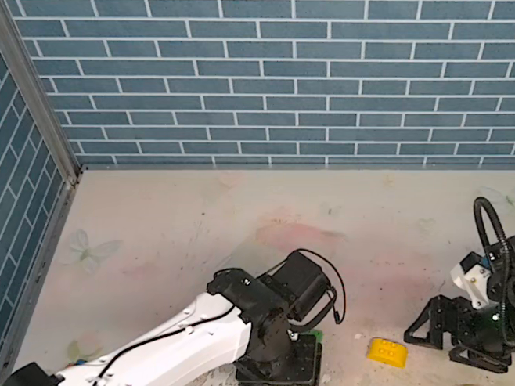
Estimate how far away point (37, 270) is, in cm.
112.3
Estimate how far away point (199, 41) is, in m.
1.036
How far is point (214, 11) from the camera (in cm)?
99.2
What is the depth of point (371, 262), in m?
1.076
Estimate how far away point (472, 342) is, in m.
0.717
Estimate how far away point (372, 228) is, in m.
1.138
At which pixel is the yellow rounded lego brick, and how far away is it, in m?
(390, 353), 0.946 m
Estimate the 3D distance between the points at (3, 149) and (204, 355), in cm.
71.7
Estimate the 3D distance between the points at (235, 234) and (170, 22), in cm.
40.2
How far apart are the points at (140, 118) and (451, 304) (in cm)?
76.6
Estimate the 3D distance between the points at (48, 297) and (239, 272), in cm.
61.2
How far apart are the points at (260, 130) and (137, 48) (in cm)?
28.4
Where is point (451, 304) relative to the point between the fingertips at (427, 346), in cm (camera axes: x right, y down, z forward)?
1.7, -6.9, -7.4
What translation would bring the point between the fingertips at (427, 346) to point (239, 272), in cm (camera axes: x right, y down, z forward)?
-23.8, -12.1, -18.2
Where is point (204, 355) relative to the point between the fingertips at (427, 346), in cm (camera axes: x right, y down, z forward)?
-25.7, -5.0, -26.8
